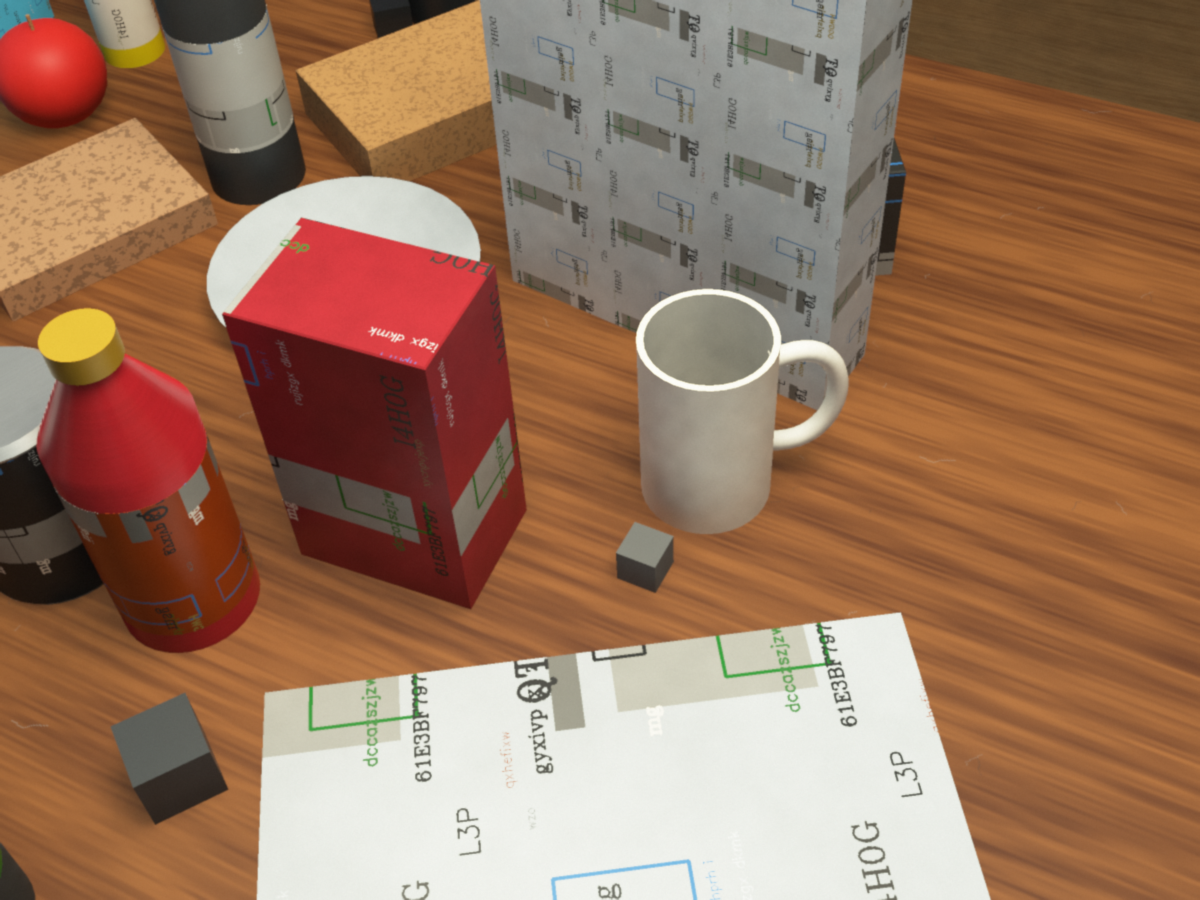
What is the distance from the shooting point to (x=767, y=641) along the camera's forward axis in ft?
2.196

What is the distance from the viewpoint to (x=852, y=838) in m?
0.604

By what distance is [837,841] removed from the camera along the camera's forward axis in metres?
0.603

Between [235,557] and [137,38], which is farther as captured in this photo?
[137,38]

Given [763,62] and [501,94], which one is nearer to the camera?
[763,62]

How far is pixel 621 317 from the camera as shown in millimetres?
804

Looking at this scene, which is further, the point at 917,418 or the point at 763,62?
the point at 917,418

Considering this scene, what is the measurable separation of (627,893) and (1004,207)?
48.4 cm

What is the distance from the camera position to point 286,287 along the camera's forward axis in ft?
1.963

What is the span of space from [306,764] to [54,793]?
11.0 centimetres

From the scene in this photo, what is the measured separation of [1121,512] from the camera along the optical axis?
71.0 centimetres

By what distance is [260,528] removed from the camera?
727mm

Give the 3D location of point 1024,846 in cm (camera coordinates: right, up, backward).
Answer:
(17.6, -16.4, -59.8)

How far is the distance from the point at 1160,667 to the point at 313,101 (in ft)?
1.990

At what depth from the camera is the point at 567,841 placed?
60.8cm

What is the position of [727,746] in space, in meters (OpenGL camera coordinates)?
(0.056, -0.130, -0.635)

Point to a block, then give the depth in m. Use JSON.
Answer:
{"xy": [169, 758], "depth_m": 0.605}

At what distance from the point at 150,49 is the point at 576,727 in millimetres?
613
